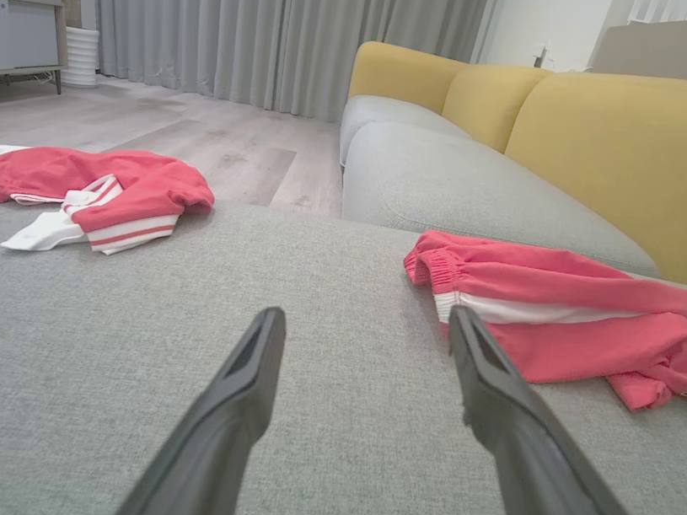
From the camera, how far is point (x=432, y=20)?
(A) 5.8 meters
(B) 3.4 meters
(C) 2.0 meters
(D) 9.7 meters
B
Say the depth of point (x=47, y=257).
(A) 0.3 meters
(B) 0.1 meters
A
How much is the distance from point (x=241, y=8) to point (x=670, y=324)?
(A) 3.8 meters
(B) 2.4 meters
A
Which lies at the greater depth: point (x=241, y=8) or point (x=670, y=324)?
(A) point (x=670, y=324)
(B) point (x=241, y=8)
B
